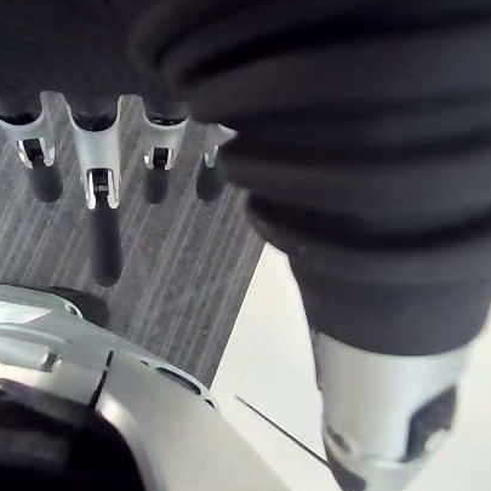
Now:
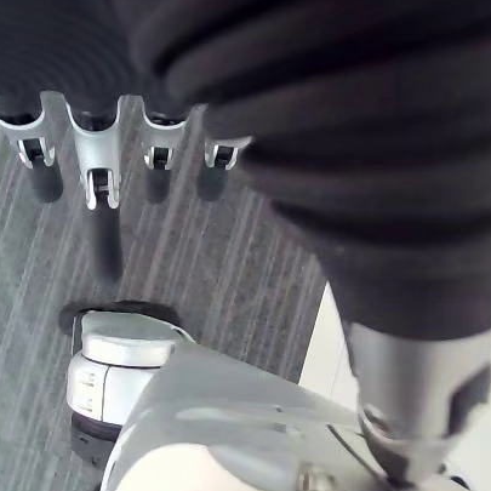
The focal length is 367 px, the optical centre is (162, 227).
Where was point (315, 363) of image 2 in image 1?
[228, 361]
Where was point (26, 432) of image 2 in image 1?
out of view
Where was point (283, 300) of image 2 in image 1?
[207, 301]
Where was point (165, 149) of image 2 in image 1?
on the gripper
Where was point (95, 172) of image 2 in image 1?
on the gripper
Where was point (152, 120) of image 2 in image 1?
on the gripper
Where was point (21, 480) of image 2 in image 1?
out of view
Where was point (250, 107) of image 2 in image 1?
on the gripper
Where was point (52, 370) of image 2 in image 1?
out of view
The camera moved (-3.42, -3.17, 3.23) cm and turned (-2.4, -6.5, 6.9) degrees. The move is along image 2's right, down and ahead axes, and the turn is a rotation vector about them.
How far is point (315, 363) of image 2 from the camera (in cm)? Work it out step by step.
In image 1: (228, 361)
Lens distortion: small
With the camera's turn undone = (228, 361) rotated by (2.4, 6.5, -6.9) degrees = (286, 336)
Parallax in x = 286 - 315 = -29 px
Pixels from centre = 286 - 162 = 124 px
Depth = (focal length · move right - pixels from centre · move ahead) / parallax = (367 · (-3.42) - 124 · 3.23) / (-29) = (-1255.14 - 400.52) / (-29) = -1655.66 / (-29) = 57.1 cm
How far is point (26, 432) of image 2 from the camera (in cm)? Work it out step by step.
In image 1: out of view, so can't triangulate
Estimated depth ≈ 60.3 cm
